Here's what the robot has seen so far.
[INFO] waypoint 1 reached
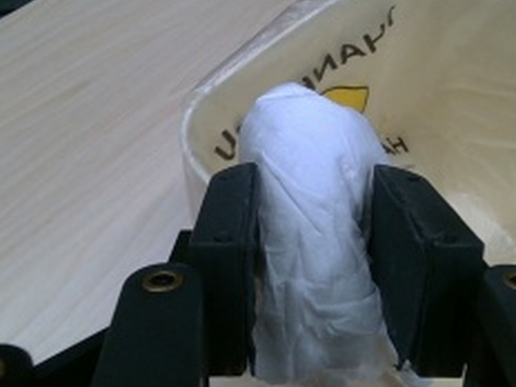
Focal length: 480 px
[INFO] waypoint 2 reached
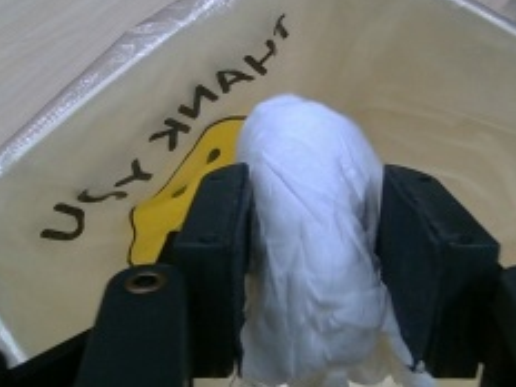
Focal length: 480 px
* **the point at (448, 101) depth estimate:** 178 mm.
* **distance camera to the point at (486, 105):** 166 mm.
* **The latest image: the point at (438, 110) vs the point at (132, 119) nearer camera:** The point at (132, 119).
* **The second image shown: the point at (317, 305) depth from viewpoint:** 94 mm.
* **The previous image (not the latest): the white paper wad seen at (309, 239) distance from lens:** 98 mm.
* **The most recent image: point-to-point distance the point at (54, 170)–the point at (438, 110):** 138 mm.
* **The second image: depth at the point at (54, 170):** 142 mm.
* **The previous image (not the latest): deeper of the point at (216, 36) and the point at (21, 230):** The point at (216, 36).
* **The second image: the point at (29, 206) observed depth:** 140 mm.
